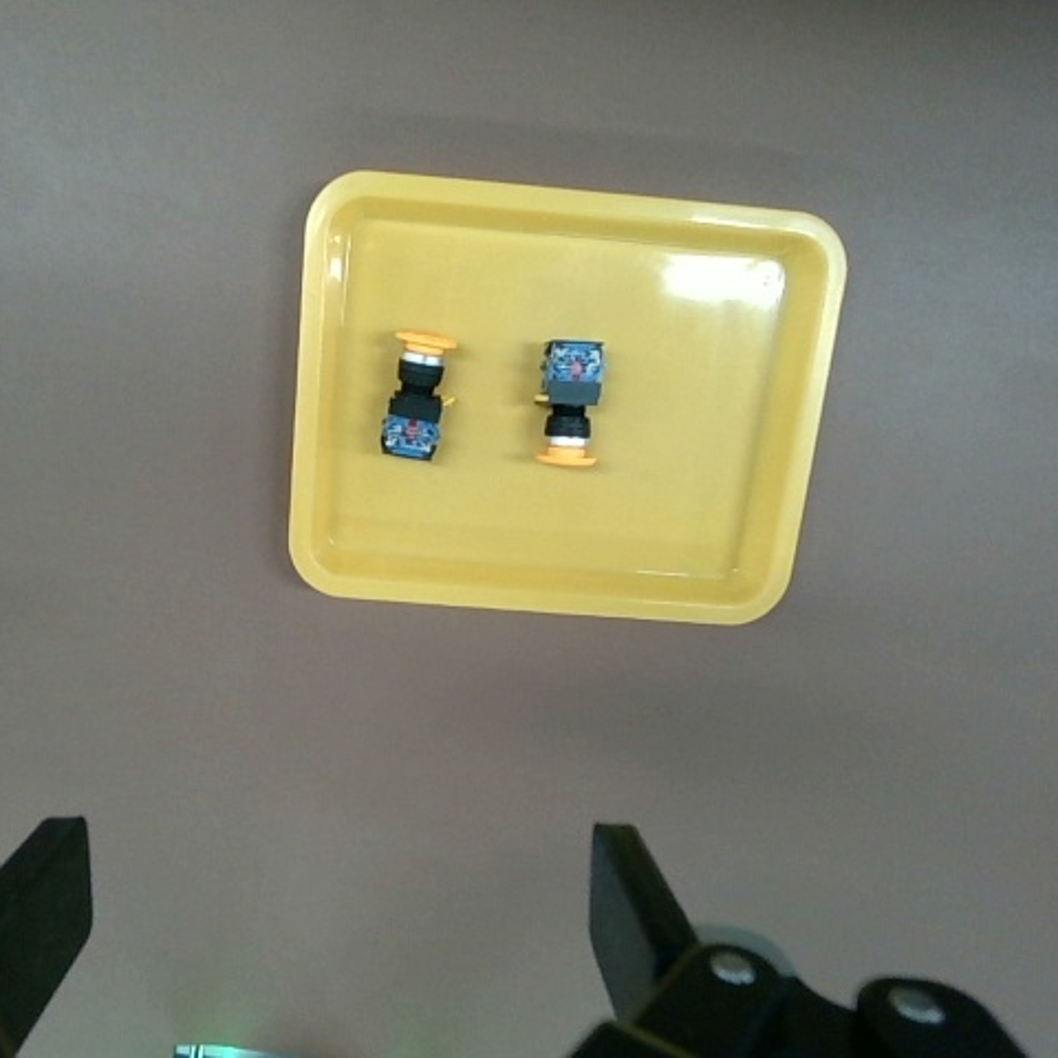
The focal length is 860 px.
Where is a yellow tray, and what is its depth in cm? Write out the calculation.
Pixel: (688, 532)
Edge pixels: (299, 380), (818, 420)
Apparent size = √((818 − 299)² + (420 − 380)²) = 521 px
Real size ≈ 33.4 cm
Distance from the camera = focal length × real size ÷ apparent size = 860 × 33.4 ÷ 521 = 55.1 cm
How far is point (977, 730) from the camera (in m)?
0.620
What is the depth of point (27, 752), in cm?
61.0
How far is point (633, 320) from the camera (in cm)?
55.3
